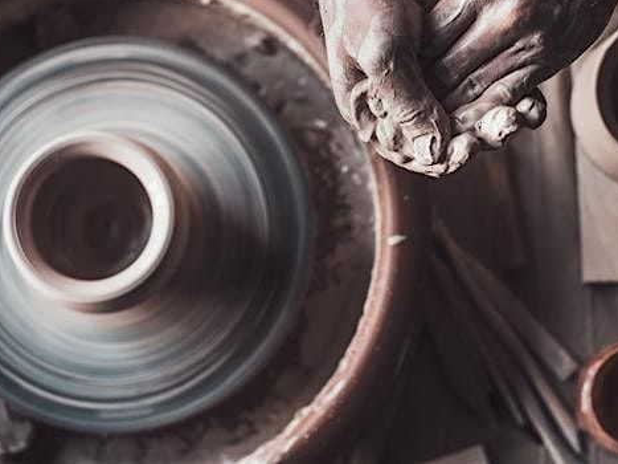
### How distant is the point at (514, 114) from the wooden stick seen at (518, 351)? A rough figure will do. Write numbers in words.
three hundred forty millimetres

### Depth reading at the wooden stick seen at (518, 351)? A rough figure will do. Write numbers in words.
one thousand two hundred sixty-five millimetres

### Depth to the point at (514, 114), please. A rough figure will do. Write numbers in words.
nine hundred seventy-one millimetres

